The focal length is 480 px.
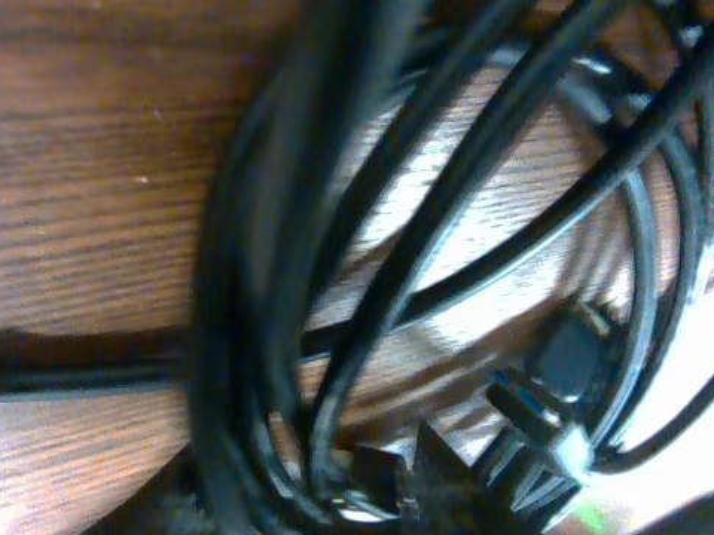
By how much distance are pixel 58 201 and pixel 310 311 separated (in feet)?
0.149

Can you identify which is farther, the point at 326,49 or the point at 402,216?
the point at 402,216

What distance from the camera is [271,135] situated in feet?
0.236

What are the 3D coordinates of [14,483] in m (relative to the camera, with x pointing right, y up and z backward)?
(-0.063, -0.040, -0.085)

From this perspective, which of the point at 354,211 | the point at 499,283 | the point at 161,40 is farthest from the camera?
the point at 499,283

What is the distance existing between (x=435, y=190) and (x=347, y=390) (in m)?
0.043

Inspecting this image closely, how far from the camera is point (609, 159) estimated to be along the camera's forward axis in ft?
0.340

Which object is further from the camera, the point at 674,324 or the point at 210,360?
the point at 674,324

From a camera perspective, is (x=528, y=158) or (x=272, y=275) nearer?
(x=272, y=275)

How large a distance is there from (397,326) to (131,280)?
0.180 ft

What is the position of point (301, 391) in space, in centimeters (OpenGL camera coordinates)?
(-1.1, -2.5, -9.8)

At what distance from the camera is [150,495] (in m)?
0.060

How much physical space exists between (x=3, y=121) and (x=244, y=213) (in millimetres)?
34

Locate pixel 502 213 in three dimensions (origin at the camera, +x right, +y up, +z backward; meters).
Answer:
(0.032, 0.012, -0.107)

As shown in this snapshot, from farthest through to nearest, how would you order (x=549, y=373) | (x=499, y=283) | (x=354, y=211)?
(x=549, y=373), (x=499, y=283), (x=354, y=211)

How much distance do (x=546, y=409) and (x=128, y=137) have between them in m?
0.124

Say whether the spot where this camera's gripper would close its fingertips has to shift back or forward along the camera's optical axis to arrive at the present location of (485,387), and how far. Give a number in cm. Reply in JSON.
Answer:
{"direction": "forward", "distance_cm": 4.7}

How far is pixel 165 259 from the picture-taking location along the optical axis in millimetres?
77

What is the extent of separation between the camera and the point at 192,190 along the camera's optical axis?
0.074m

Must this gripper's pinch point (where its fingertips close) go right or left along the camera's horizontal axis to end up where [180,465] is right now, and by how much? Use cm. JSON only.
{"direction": "left", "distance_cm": 1.9}

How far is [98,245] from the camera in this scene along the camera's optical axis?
0.071 metres

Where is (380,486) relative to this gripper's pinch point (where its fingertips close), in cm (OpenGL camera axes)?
(1.2, -2.0, -2.3)

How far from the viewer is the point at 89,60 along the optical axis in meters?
0.059

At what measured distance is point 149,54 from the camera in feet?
0.203

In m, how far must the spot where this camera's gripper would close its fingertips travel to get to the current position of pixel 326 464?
0.015

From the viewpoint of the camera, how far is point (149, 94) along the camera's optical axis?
0.064 m

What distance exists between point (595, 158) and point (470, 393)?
2.76 inches
